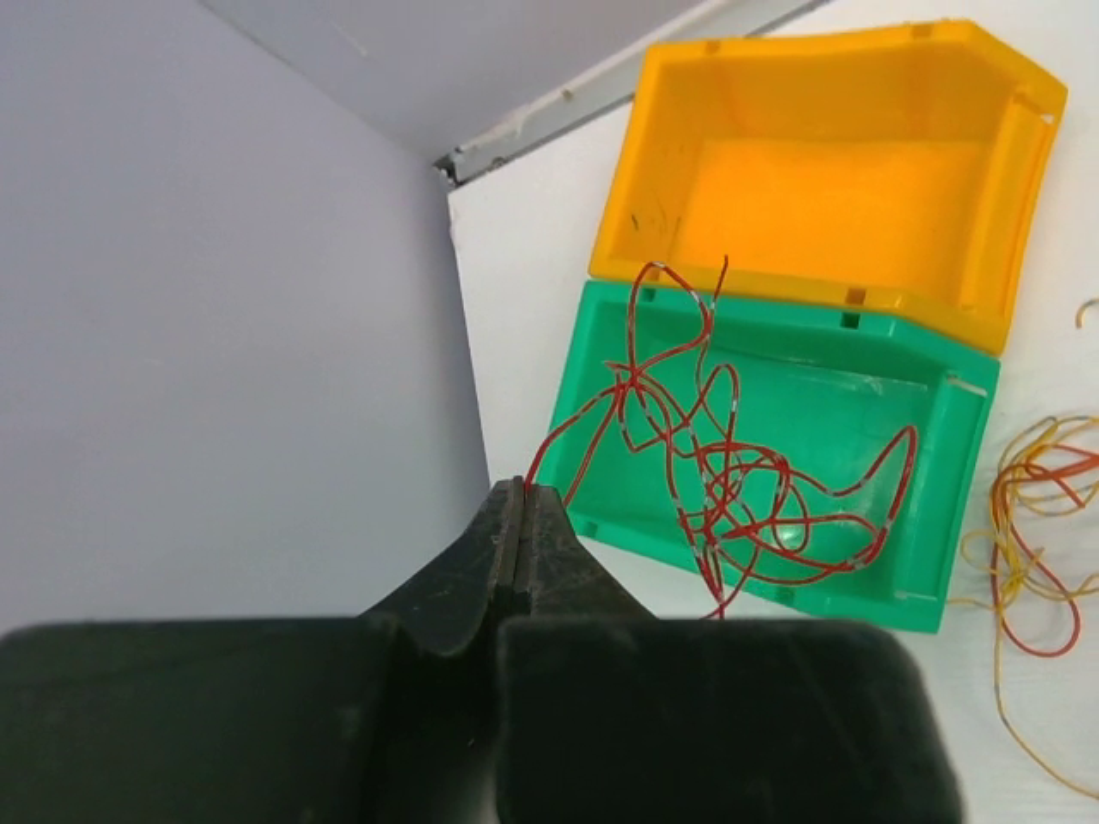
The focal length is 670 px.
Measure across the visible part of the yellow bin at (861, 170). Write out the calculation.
True span ≈ 18.0 cm
Edge pixels: (630, 120), (1035, 198)
Span in the image = √((1035 - 630)² + (198 - 120)²) = 412 px
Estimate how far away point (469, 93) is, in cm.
45.5
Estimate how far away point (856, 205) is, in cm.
34.3
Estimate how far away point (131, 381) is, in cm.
27.3
